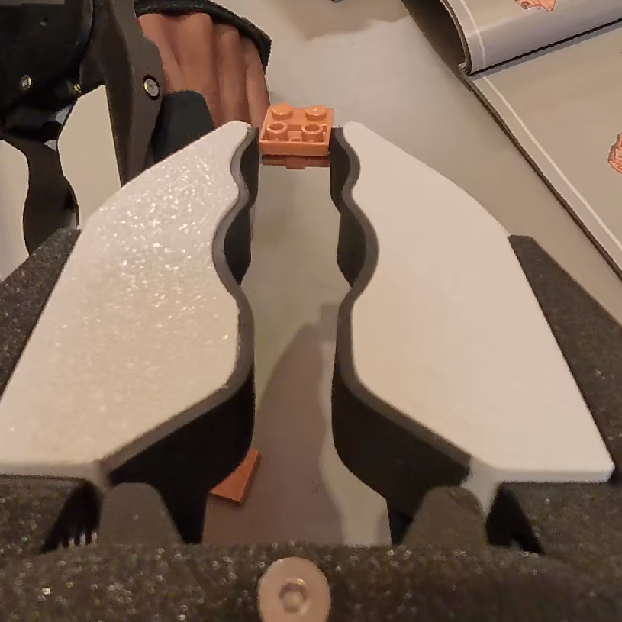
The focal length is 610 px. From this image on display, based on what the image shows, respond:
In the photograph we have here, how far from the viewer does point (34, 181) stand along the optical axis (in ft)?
0.697

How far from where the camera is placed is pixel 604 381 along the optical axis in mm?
77

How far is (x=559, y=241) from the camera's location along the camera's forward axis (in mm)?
225

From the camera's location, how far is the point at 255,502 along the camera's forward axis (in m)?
0.205

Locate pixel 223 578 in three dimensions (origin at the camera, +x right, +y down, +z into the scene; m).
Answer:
(-0.007, 0.021, 0.057)

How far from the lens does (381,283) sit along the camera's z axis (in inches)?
3.42

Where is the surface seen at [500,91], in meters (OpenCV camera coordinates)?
(0.088, -0.104, 0.270)

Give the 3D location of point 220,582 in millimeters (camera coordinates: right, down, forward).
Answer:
(-8, 21, 57)

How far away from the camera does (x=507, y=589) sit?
5.7 cm

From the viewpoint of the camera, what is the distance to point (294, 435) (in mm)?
213

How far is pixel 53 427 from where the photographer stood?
70mm

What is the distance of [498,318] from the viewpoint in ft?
0.274
